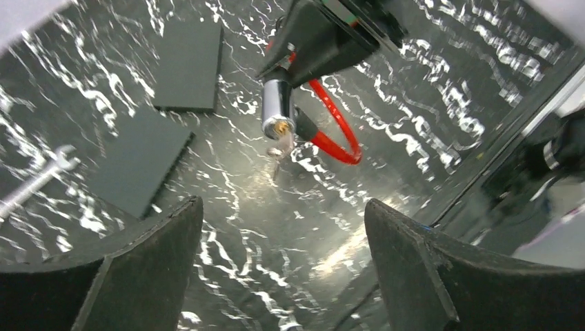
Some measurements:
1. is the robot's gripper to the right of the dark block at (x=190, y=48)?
Yes
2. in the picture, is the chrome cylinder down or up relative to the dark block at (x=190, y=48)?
Down
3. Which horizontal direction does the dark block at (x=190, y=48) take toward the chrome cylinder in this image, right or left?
Right
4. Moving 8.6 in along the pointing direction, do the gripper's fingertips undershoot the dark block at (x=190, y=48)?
Yes
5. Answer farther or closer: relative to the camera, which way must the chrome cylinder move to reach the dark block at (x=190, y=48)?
Farther
